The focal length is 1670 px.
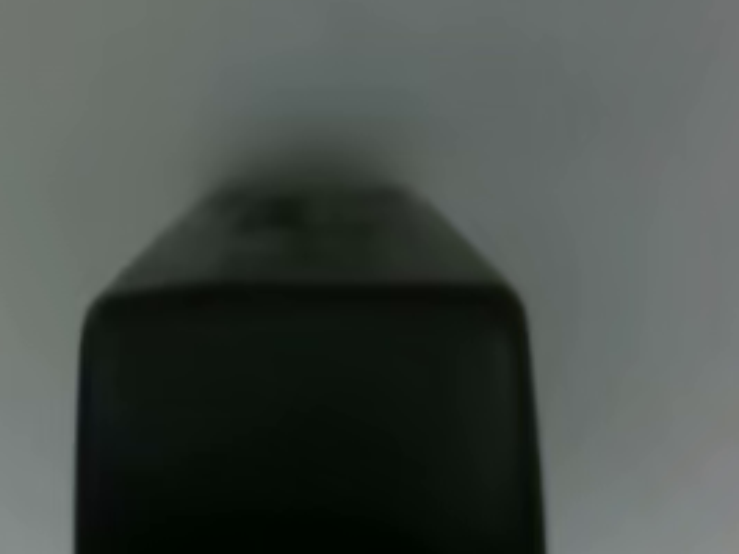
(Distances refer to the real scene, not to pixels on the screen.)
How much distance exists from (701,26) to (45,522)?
0.11 m

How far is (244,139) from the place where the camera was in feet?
0.76

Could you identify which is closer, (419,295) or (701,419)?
(419,295)

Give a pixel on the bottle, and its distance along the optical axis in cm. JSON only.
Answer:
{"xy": [311, 477], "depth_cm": 13.4}

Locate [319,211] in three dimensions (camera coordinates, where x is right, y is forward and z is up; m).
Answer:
(-0.006, 0.197, 0.008)

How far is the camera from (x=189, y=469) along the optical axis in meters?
0.13

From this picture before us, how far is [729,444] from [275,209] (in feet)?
0.26

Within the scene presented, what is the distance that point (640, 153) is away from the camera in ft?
0.77

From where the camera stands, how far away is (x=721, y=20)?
0.760 feet

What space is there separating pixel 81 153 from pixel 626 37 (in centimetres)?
7.6

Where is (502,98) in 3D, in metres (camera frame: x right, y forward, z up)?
(0.018, 0.232, 0.024)

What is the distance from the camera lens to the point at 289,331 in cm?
13.7

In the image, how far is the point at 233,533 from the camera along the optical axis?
13.2 cm

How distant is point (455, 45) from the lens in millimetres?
231

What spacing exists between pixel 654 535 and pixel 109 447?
4.79 inches

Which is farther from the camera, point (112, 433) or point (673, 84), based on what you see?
point (673, 84)

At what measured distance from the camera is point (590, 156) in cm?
23.3
